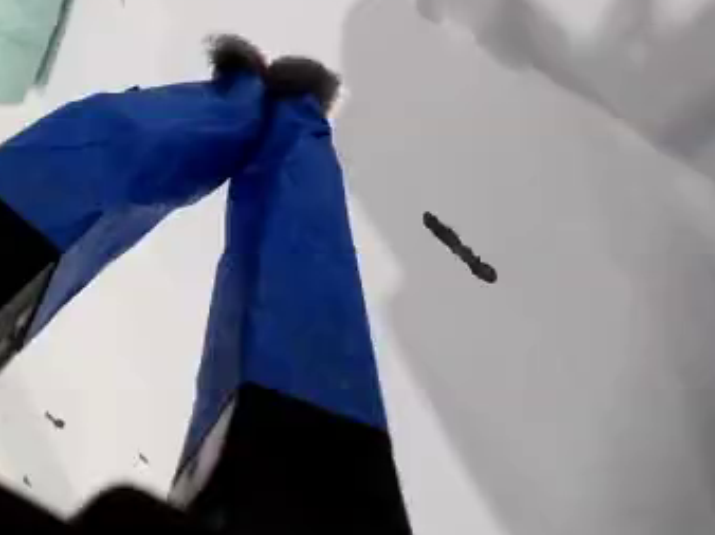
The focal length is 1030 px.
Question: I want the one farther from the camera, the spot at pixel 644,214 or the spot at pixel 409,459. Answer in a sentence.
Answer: The spot at pixel 409,459 sits farther back.

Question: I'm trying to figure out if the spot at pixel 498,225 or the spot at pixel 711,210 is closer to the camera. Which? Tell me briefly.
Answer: Looks like the spot at pixel 711,210.

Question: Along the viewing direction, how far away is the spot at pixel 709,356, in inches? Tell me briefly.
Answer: Somewhere near 5.3 inches.

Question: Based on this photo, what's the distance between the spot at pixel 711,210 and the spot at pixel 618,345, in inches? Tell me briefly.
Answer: Around 0.9 inches, point to point.

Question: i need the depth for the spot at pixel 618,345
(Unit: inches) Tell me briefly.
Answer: Somewhere near 5.7 inches.

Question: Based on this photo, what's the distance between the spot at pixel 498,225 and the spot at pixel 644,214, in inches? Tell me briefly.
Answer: Straight line: 0.9 inches.

